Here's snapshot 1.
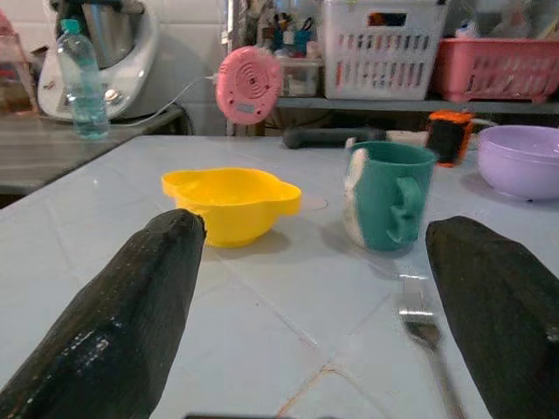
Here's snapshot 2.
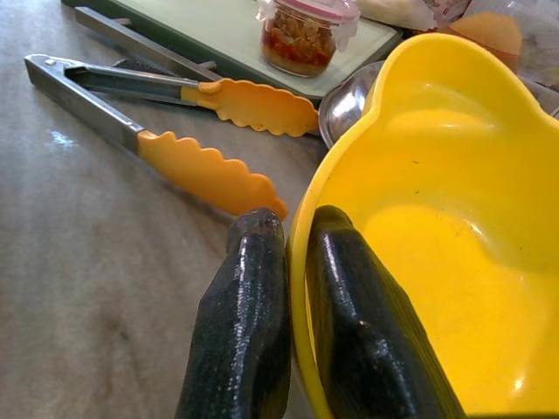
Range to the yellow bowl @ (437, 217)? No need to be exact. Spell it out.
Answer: sixteen centimetres
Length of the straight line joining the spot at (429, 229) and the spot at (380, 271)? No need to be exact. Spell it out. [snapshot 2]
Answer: ten centimetres
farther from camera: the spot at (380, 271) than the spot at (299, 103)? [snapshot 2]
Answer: nope
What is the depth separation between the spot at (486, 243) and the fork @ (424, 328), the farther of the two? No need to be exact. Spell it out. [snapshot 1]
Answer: sixteen centimetres
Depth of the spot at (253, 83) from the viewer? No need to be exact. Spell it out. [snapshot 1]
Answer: seventy-one centimetres
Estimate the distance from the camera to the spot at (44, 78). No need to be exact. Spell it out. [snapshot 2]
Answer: twenty centimetres
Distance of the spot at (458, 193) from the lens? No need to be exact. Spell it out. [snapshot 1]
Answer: forty-eight centimetres
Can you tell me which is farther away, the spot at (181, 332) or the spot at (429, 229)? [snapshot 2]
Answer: the spot at (429, 229)
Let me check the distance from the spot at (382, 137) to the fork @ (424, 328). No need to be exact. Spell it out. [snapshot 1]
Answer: fifty centimetres
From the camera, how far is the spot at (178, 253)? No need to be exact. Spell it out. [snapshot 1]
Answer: eight centimetres
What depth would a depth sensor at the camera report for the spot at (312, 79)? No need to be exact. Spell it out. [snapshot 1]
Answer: seventy-six centimetres
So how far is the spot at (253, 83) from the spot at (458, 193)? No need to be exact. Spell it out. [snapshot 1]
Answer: forty-four centimetres
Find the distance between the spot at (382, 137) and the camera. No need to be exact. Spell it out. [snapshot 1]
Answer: sixty-eight centimetres
